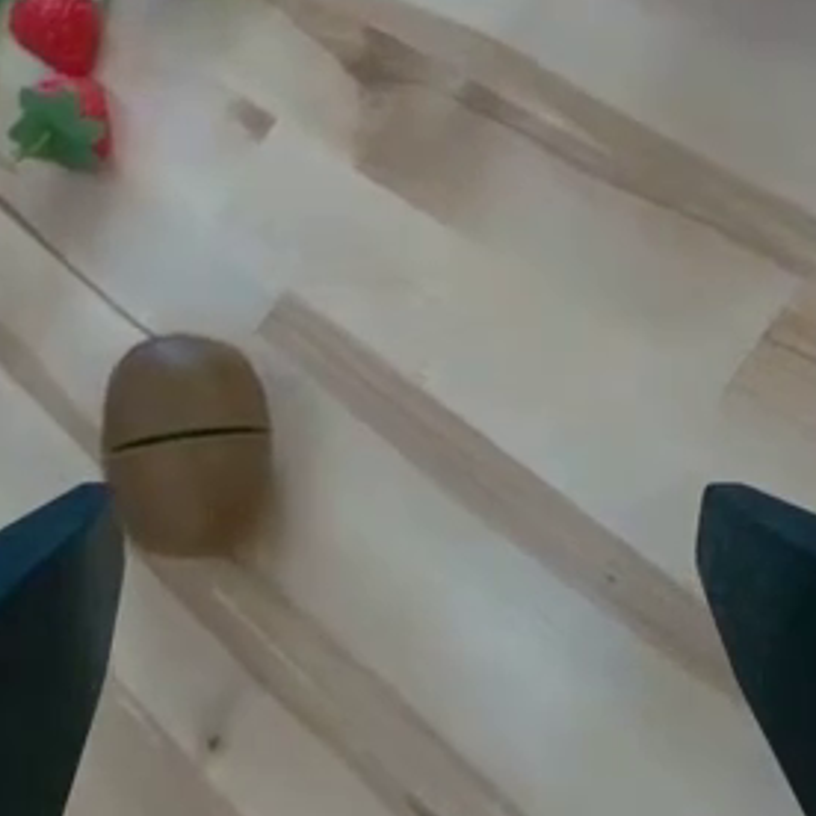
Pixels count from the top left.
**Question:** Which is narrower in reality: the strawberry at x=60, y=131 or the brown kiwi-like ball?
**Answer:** The strawberry.

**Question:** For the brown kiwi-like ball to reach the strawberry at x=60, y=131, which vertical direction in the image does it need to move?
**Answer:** Up.

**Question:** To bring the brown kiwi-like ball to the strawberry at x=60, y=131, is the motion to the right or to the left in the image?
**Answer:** Left.

